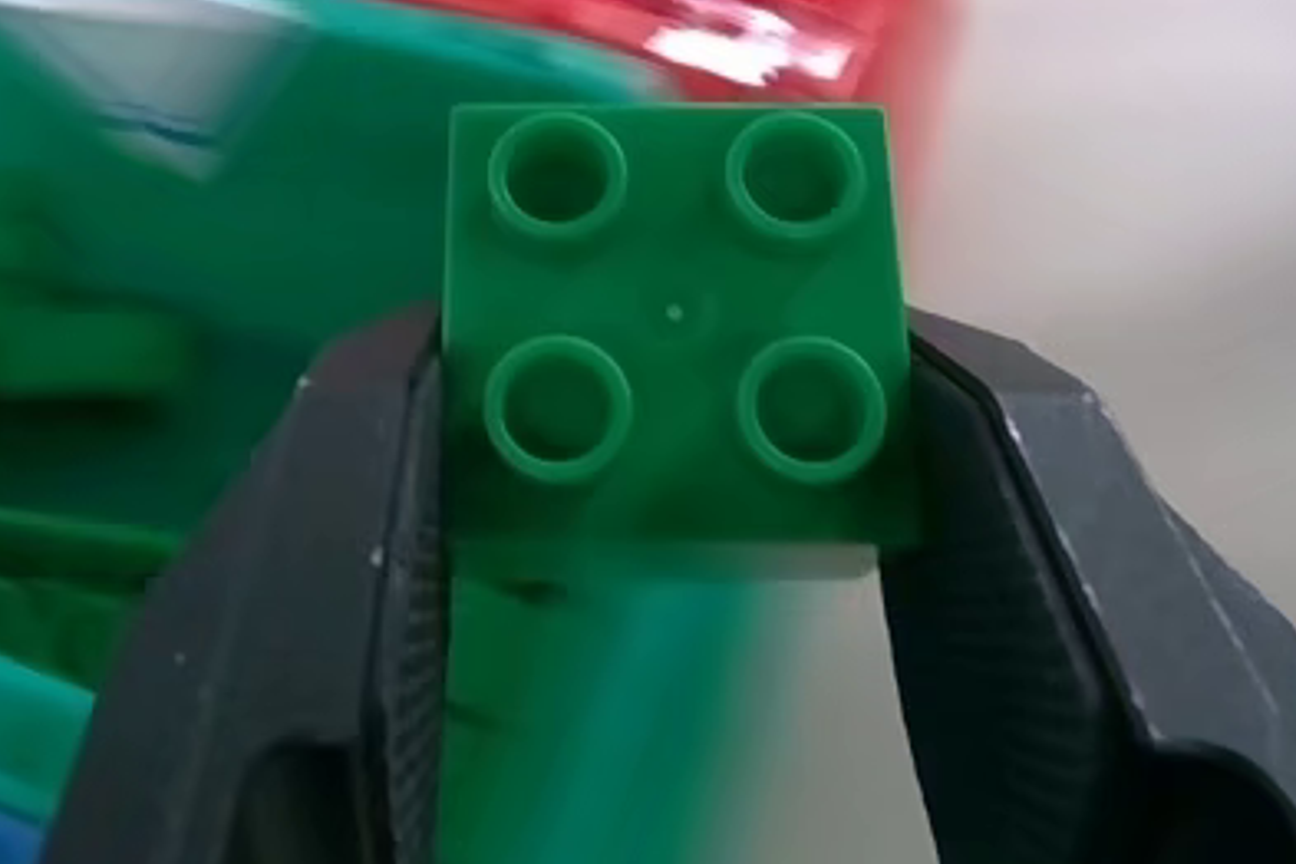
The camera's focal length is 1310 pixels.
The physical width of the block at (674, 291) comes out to 1.3 inches.
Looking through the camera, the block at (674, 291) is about 3.7 inches away.
